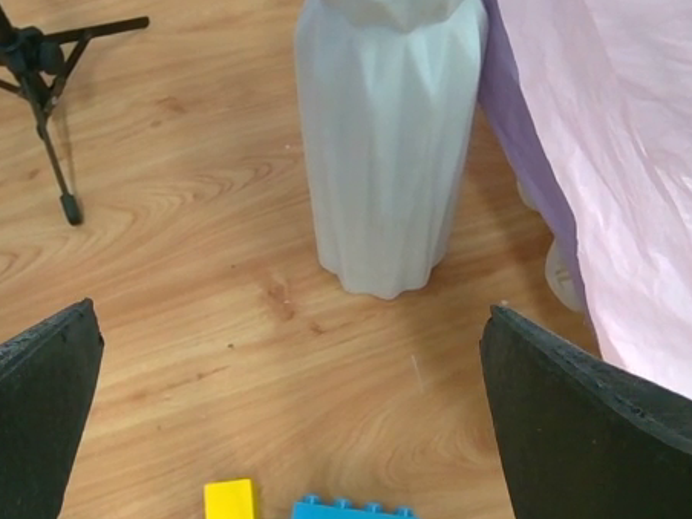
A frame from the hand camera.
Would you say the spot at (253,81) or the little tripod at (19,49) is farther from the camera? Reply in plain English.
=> Of the spot at (253,81) and the little tripod at (19,49), the camera is farther from the spot at (253,81).
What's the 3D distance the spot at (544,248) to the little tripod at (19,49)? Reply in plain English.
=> The vector from the spot at (544,248) to the little tripod at (19,49) has a length of 369 mm.
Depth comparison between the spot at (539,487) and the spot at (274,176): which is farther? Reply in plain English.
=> Ranking the spot at (539,487) and the spot at (274,176) by depth, the farther comes out as the spot at (274,176).
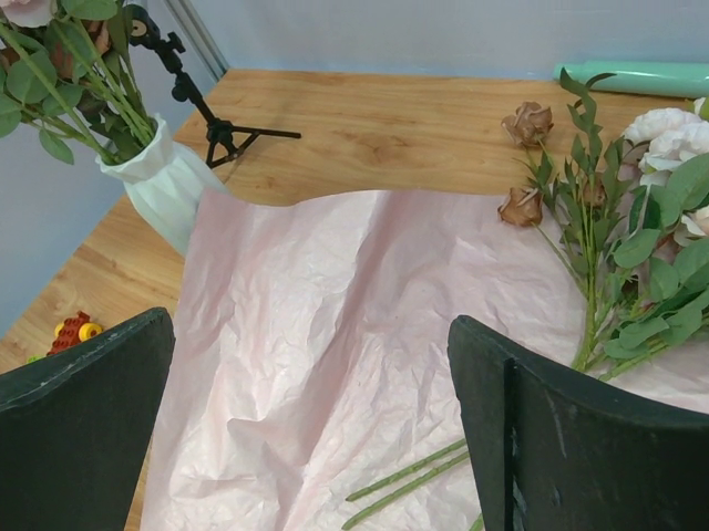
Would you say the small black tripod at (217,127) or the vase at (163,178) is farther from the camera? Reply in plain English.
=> Of the small black tripod at (217,127) and the vase at (163,178), the camera is farther from the small black tripod.
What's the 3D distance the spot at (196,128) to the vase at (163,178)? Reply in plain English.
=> The vector from the spot at (196,128) to the vase at (163,178) has a length of 481 mm.
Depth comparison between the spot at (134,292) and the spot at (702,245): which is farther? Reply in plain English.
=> Ranking the spot at (134,292) and the spot at (702,245) by depth, the farther comes out as the spot at (134,292).
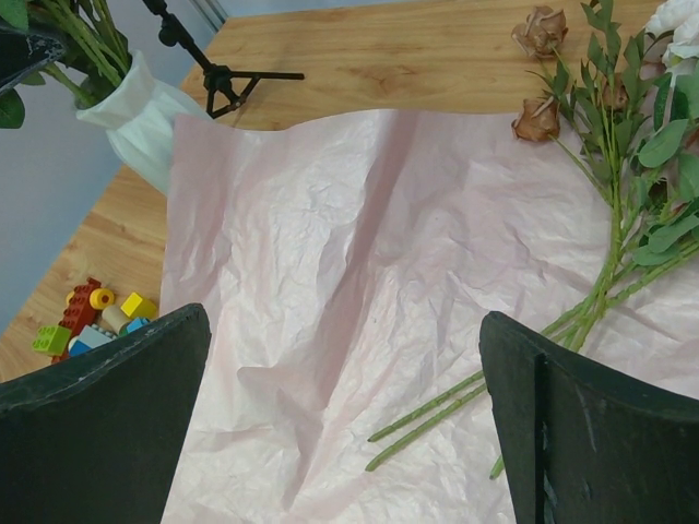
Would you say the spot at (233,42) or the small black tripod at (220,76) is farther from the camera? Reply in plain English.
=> Of the spot at (233,42) and the small black tripod at (220,76), the camera is farther from the spot at (233,42).
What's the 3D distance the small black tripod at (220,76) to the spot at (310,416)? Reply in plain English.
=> The vector from the small black tripod at (220,76) to the spot at (310,416) has a length of 476 mm.
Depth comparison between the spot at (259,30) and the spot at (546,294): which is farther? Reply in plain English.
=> Ranking the spot at (259,30) and the spot at (546,294) by depth, the farther comes out as the spot at (259,30).
